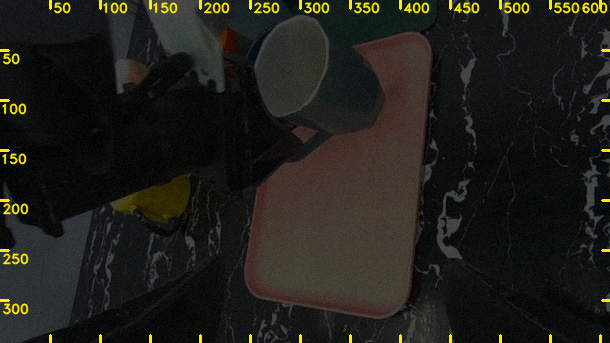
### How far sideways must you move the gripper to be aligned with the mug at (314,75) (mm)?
left 17 millimeters

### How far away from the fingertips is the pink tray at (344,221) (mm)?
301 millimeters

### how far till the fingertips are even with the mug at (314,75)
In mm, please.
234 millimeters

